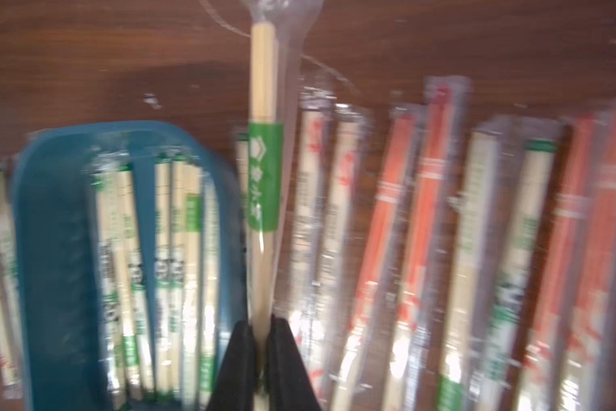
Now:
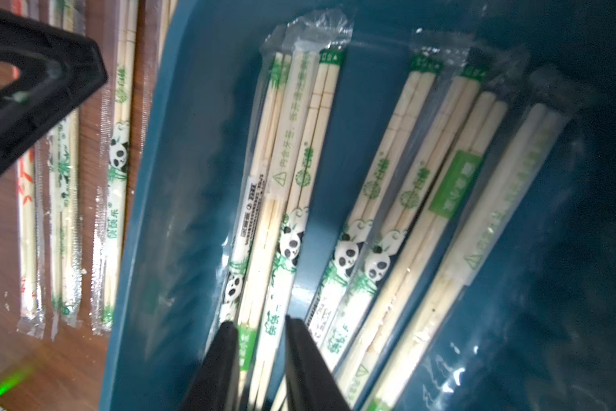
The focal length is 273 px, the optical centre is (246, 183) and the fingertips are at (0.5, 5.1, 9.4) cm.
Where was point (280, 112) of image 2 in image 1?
[106, 203]
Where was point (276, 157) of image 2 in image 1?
[110, 227]
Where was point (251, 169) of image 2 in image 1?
[99, 238]
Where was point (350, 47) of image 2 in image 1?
[132, 160]
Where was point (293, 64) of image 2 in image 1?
[104, 177]
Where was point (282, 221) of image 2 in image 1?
[126, 261]
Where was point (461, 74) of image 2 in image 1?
[174, 160]
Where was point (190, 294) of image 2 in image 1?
[84, 323]
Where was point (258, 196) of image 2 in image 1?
[109, 251]
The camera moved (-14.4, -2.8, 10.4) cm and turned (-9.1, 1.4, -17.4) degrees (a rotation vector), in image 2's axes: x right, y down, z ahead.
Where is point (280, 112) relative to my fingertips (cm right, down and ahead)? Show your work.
Match in image 1: (106, 203)
Lens distortion: small
Without the rotation = (106, 203) rotated by (9.1, -1.4, 17.4) degrees = (103, 115)
Shift in x = 103 - 280 = -177 px
Pixels from centre = 103 - 246 = -143 px
Depth = (focal length × move right - pixels from centre × move ahead) / shift = (273 × (-14.4) - (-143) × 10.4) / (-177) = (-3931.2 - (-1487.2)) / (-177) = -2444 / (-177) = 13.8 cm
Right of the camera ≈ 1.7 cm
Down from the camera ≈ -3.4 cm
Offset = (right, down, depth) - fingertips = (1.7, -3.4, 13.8) - (0.5, 5.1, 9.4) = (1.2, -8.5, 4.4) cm
Between the fingers? no
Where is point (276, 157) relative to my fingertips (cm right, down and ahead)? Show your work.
Match in image 1: (110, 227)
Lens distortion: small
Without the rotation = (110, 227) rotated by (9.1, -1.4, 17.4) degrees = (101, 140)
Shift in x = 101 - 276 = -175 px
Pixels from centre = 101 - 246 = -145 px
Depth = (focal length × move right - pixels from centre × move ahead) / shift = (273 × (-14.4) - (-145) × 10.4) / (-175) = (-3931.2 - (-1508)) / (-175) = -2423.2 / (-175) = 13.8 cm
Right of the camera = (x - centre x) × depth / focal length = (276 - 246) × 13.8 / 273 = 1.5 cm
Down from the camera = (y - centre y) × depth / focal length = (157 - 183) × 13.8 / 273 = -1.3 cm
Offset = (right, down, depth) - fingertips = (1.5, -1.3, 13.8) - (0.5, 5.1, 9.4) = (1.0, -6.4, 4.4) cm
Between the fingers? no
